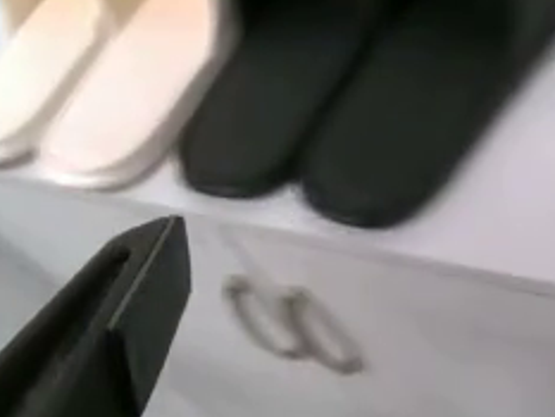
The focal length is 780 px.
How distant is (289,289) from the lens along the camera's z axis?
50.0 centimetres

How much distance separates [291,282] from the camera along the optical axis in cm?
49.0

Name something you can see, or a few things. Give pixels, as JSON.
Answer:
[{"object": "door handles", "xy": [289, 322]}]

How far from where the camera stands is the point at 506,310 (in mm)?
390

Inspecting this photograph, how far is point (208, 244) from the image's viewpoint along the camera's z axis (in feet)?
1.653

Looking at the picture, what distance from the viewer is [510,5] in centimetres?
40.1
